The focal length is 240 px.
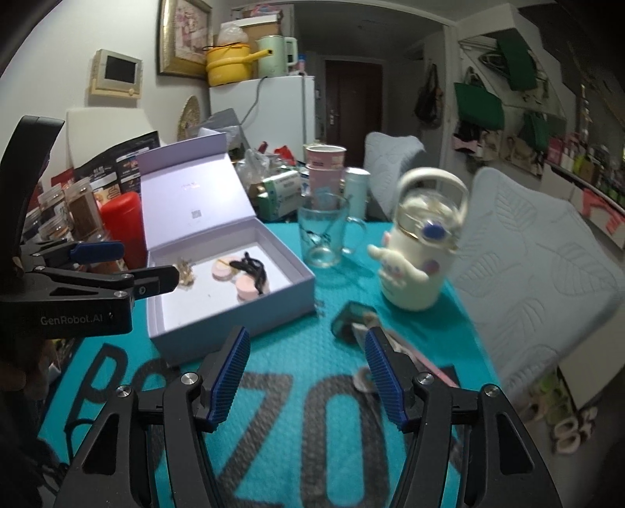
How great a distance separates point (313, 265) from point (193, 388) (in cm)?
35.6

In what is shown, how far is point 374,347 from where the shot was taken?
102 millimetres

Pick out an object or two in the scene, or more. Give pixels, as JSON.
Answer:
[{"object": "glass mug", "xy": [324, 235]}]

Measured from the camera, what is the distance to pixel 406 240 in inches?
10.76

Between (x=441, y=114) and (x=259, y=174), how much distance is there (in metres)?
1.882

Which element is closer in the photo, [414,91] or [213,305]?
[213,305]

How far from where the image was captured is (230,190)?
0.472 metres

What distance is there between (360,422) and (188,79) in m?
1.340

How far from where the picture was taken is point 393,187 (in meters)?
0.642

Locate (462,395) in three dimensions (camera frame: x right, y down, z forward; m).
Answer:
(0.058, 0.048, 0.067)

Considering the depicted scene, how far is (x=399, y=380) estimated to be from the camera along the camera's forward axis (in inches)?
2.95

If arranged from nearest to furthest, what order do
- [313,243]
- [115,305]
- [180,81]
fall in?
[115,305] → [313,243] → [180,81]

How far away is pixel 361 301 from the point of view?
34.8 centimetres

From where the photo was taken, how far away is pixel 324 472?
0.530 feet

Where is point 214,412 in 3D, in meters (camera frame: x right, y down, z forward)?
(-0.031, 0.048, 0.064)

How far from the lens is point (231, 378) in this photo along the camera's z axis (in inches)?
3.37

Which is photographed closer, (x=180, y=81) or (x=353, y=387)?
(x=353, y=387)

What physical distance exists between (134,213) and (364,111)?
3.899m
